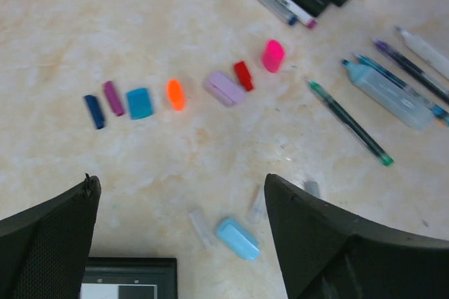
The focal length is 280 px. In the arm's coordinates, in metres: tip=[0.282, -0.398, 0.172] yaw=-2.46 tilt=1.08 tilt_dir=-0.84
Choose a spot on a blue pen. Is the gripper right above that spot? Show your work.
Blue pen: at (390, 75)
Going straight down, the gripper lands at: (197, 192)
Offset right in the picture ≈ 0.206 m
Offset up in the picture ≈ 0.122 m
Picture right, in the arm's axes = (cos(yaw), sin(yaw)) = (cos(-2.46), sin(-2.46)) = (-0.777, -0.630)
Picture up, in the arm's axes = (-sin(yaw), cos(yaw)) = (0.630, -0.777)
Move = offset right × picture right + offset up × picture up = 0.206 × (-0.777, -0.630) + 0.122 × (0.630, -0.777) = (-0.083, -0.225) m
Goal = tip + move = (0.282, -0.398) + (-0.083, -0.225) = (0.199, -0.623) m
Length of the move = √((-0.083)² + (-0.225)²) = 0.240 m
Lined up (within 0.02 m)? 0.240 ≥ 0.02, so no
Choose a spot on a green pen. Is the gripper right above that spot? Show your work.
Green pen: at (375, 148)
Going straight down, the gripper lands at: (197, 192)
Offset right in the picture ≈ 0.183 m
Offset up in the picture ≈ 0.043 m
Picture right, in the arm's axes = (cos(yaw), sin(yaw)) = (cos(-2.46), sin(-2.46)) = (-0.777, -0.630)
Picture up, in the arm's axes = (-sin(yaw), cos(yaw)) = (0.630, -0.777)
Move = offset right × picture right + offset up × picture up = 0.183 × (-0.777, -0.630) + 0.043 × (0.630, -0.777) = (-0.115, -0.149) m
Goal = tip + move = (0.282, -0.398) + (-0.115, -0.149) = (0.167, -0.547) m
Length of the move = √((-0.115)² + (-0.149)²) = 0.188 m
Lined up (within 0.02 m)? 0.188 ≥ 0.02, so no
